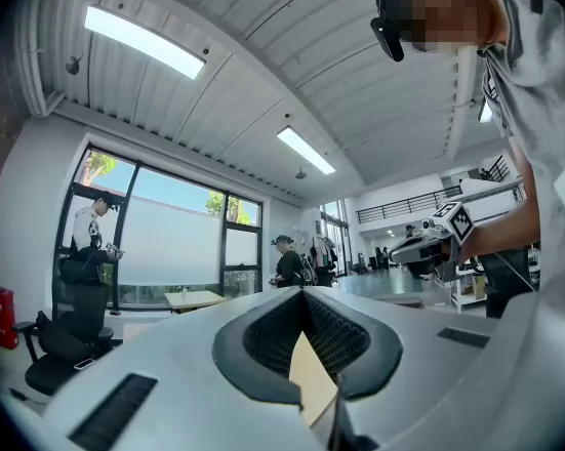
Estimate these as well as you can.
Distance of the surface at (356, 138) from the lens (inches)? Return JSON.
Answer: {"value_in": 76.2}
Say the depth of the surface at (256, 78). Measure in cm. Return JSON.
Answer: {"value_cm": 116.2}
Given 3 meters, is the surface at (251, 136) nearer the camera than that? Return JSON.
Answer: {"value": true}
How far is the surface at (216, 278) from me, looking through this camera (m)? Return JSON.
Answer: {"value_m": 2.661}
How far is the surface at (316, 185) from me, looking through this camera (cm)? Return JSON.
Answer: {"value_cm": 342.5}
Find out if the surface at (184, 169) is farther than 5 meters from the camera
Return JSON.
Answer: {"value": false}
